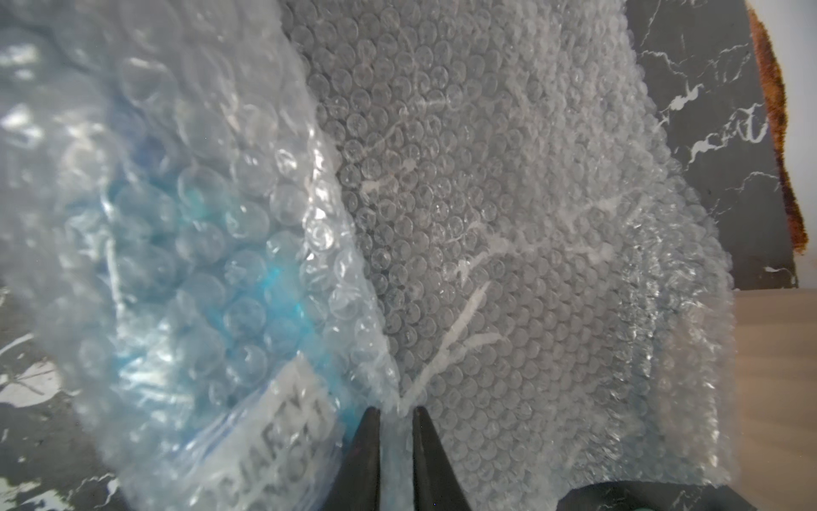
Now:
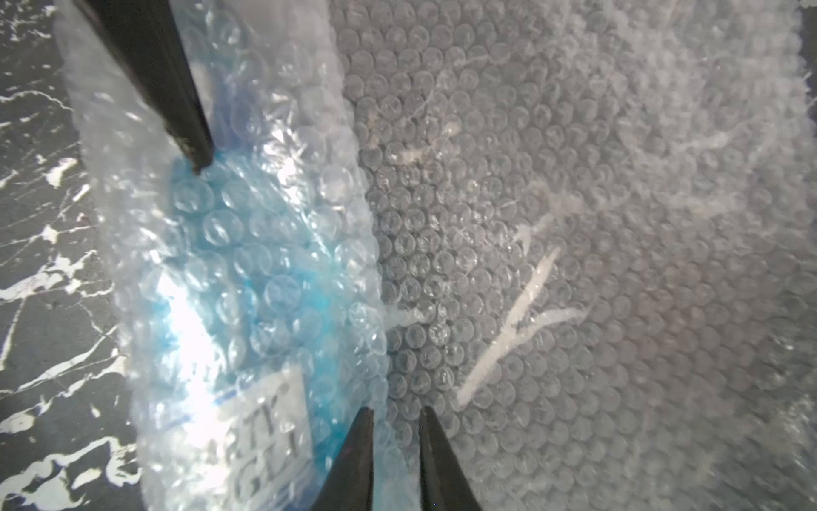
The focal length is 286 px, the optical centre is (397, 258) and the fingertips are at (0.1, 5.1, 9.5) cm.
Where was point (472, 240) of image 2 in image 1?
[422, 267]
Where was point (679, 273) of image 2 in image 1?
[571, 307]
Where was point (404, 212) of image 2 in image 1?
[366, 236]
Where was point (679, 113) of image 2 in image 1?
[584, 180]
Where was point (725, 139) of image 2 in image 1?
[613, 202]
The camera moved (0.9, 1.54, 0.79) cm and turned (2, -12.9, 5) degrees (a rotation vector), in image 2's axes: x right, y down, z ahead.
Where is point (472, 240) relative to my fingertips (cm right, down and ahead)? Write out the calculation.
Match in image 1: (422, 267)
Lens distortion: small
Without the rotation = (422, 267) rotated by (-2, 12.9, -5) degrees = (491, 272)
Parallax in y = 272 - 240 = 32 px
Pixels from centre = 272 - 258 = 14 px
Depth = (focal length * move down - pixels from centre * move ahead) / parallax = (286 * 1.54 - 14 * 0.79) / 32 = (440.44 - 11.06) / 32 = 429.38 / 32 = 13.4 cm
Right of the camera = (x - centre x) * depth / focal length = (472 - 397) * 13.4 / 286 = 3.5 cm
Down from the camera = (y - centre y) * depth / focal length = (240 - 258) * 13.4 / 286 = -0.8 cm
From the fingertips = (right, down, depth) - fingertips = (3.5, -0.8, 13.4) - (0.1, 5.1, 9.5) = (3.4, -5.9, 3.9) cm
Between the fingers? no
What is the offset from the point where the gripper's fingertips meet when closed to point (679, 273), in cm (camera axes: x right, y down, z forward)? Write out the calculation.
Match in image 1: (571, 307)
Lens distortion: small, but non-square pixels can throw off triangulation
Depth ≈ 13.6 cm
Right of the camera = (x - centre x) * depth / focal length = (679 - 397) * 13.6 / 286 = 13.4 cm
Down from the camera = (y - centre y) * depth / focal length = (273 - 258) * 13.6 / 286 = 0.7 cm
From the fingertips = (right, down, depth) - fingertips = (13.4, 0.7, 13.6) - (0.1, 5.1, 9.5) = (13.3, -4.4, 4.1) cm
Between the fingers? no
